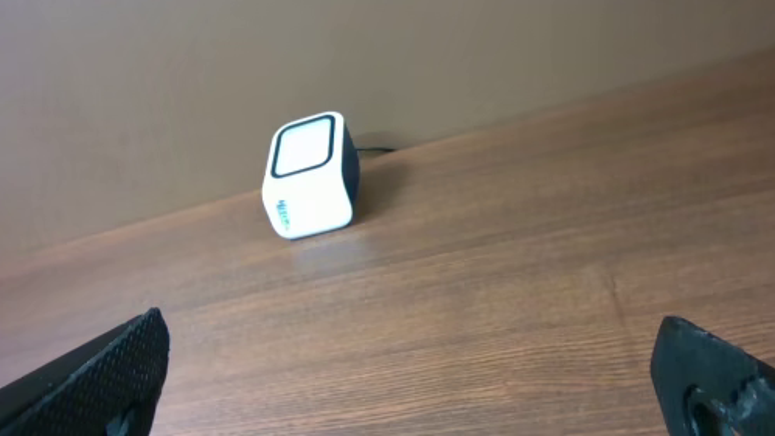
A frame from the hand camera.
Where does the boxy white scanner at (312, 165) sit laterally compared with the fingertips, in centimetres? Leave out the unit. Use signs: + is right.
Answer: -10.2
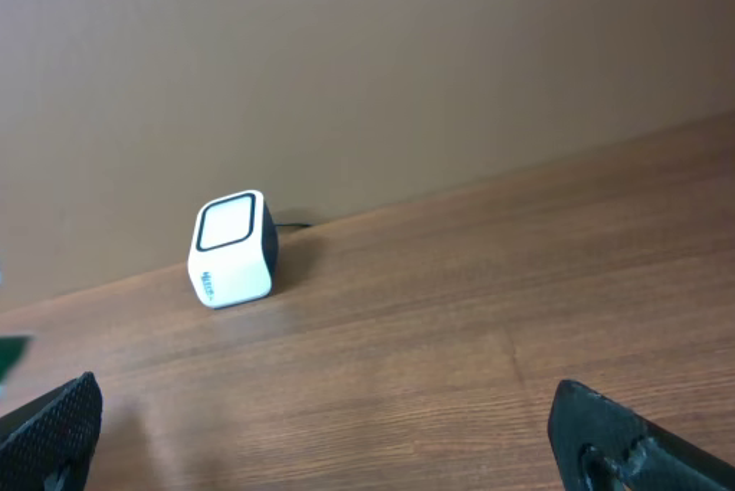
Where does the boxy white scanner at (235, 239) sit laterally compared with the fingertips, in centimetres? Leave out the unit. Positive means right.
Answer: -10.2
